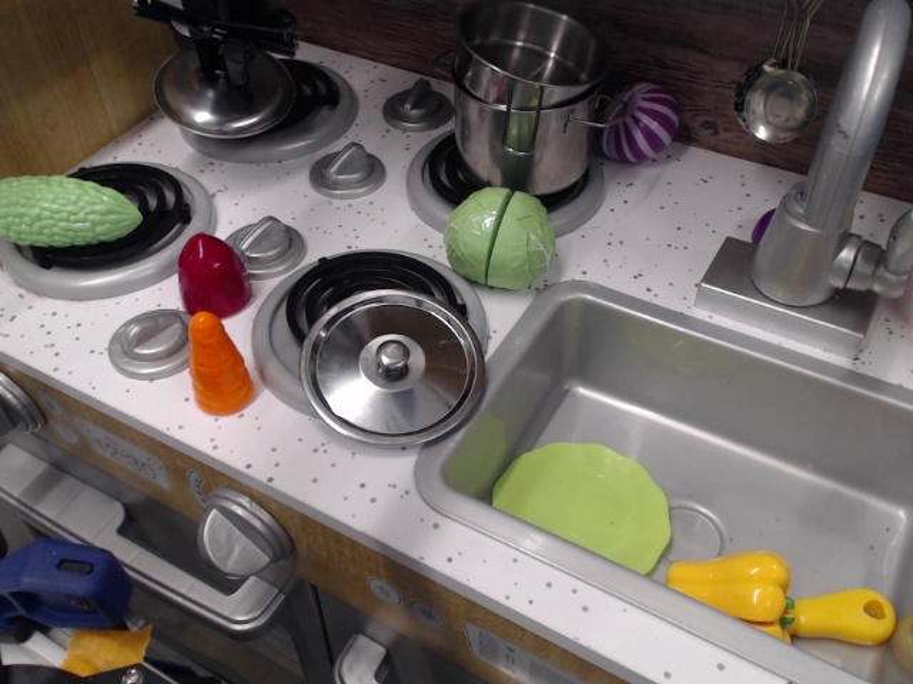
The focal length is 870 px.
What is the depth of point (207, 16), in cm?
51.4
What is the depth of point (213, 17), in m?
0.51
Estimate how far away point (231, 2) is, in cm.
50.9
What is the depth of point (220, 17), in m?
0.51
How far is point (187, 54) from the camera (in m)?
0.55
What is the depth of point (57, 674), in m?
0.26
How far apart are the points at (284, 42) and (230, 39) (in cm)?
3.3
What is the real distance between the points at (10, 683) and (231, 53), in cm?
39.5
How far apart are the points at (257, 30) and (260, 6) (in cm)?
1.9
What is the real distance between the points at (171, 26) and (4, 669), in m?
0.40
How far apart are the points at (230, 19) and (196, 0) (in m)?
0.02
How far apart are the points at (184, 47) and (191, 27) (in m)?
0.02
